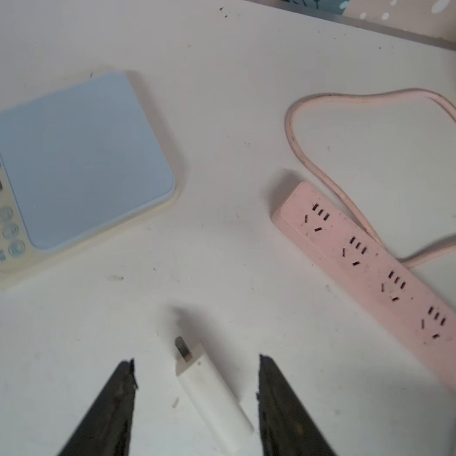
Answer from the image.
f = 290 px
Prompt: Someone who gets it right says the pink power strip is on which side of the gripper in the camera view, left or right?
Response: right

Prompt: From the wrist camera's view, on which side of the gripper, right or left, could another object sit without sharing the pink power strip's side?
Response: left

